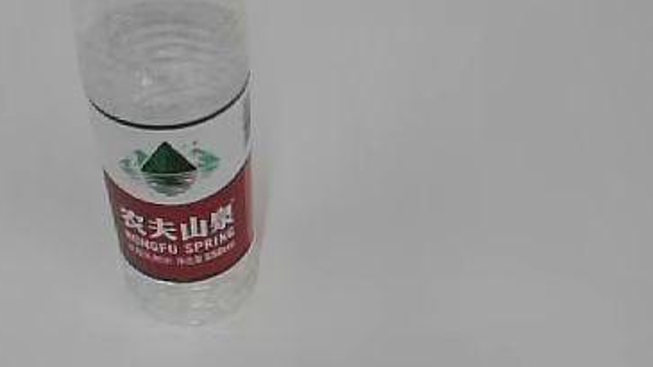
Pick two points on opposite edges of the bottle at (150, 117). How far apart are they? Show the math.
Physical span: about 5.9 cm
Endpoints: (94, 123), (249, 107)
Span in the image = sqrt((249 - 94)^2 + (123 - 107)^2) = 156 px
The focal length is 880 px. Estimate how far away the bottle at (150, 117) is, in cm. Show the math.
Distance from the camera = focal length * physical span / span in the image = 880 * 5.9 / 156 = 33.3 cm
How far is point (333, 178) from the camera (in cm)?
47.3
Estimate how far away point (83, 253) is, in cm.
44.9
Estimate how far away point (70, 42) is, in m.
0.557
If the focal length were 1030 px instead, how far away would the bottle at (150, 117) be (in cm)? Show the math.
Distance from the camera = focal length * physical span / span in the image = 1030 * 5.9 / 156 = 39.0 cm
